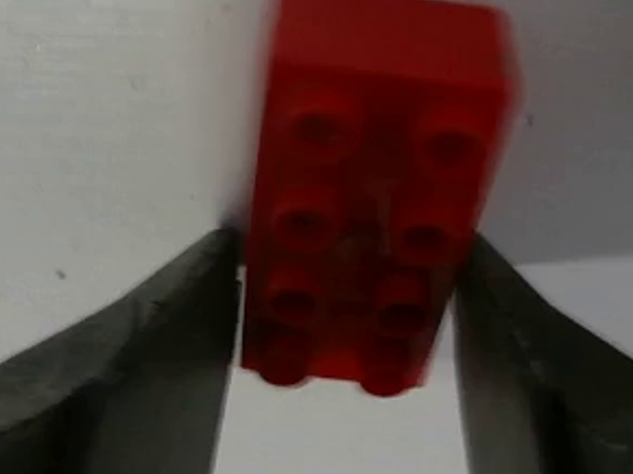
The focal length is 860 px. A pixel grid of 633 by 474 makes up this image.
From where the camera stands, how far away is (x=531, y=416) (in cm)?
7.5

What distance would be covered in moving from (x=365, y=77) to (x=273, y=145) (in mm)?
16

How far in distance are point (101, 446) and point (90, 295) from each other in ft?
0.270

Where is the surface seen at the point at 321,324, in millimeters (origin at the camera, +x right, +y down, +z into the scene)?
(1, 13, 138)

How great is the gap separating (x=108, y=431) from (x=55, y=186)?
0.068 m

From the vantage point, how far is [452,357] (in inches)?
6.77

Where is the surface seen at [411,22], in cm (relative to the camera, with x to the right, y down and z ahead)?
(1.2, -2.8, 11.0)

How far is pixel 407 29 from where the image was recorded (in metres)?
0.109

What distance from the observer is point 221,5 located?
0.386ft

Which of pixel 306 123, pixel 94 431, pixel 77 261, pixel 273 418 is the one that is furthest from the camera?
pixel 273 418

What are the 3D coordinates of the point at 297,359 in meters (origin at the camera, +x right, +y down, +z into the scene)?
(-0.003, 0.019, 0.141)

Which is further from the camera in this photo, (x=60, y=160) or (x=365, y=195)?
(x=60, y=160)

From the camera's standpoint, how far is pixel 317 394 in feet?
0.601

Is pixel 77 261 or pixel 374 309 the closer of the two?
pixel 374 309

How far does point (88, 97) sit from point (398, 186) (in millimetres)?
50

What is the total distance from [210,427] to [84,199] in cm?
4.3

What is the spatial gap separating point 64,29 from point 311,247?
47 millimetres

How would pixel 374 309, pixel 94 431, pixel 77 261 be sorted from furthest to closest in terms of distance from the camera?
1. pixel 77 261
2. pixel 374 309
3. pixel 94 431

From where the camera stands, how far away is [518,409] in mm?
82

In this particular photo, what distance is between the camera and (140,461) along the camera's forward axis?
9.9cm

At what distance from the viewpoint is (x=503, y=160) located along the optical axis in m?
0.135

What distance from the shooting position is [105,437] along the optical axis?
8.7 cm

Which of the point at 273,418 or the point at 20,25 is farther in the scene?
the point at 273,418
